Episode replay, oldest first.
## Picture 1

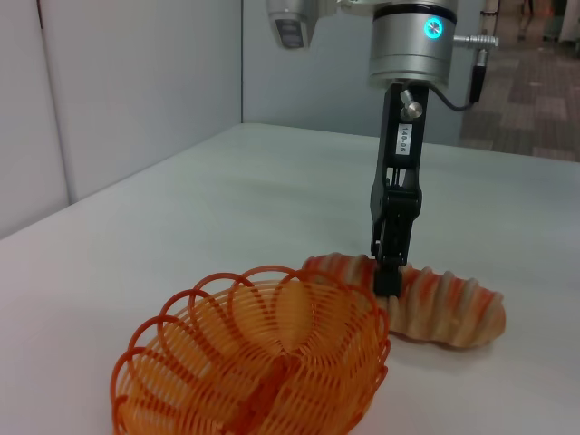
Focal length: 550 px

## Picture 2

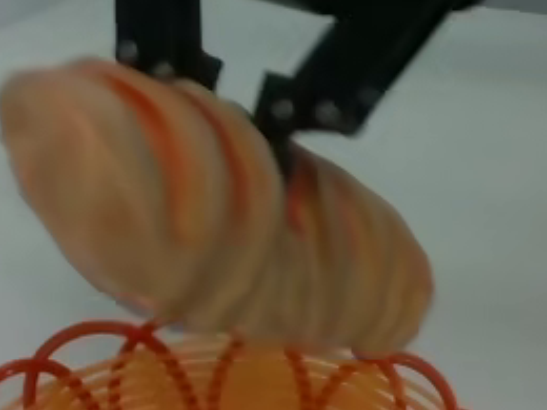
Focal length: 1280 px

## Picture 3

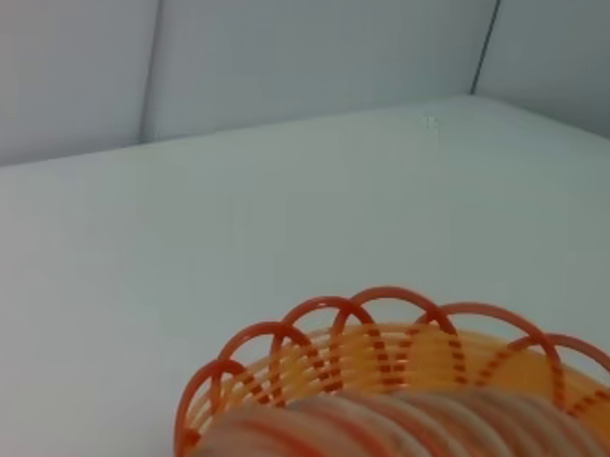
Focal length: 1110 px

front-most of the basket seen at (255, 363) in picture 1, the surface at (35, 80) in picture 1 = The basket seen at (255, 363) in picture 1
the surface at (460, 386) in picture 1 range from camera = 336 millimetres
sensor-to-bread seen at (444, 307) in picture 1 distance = 357 millimetres
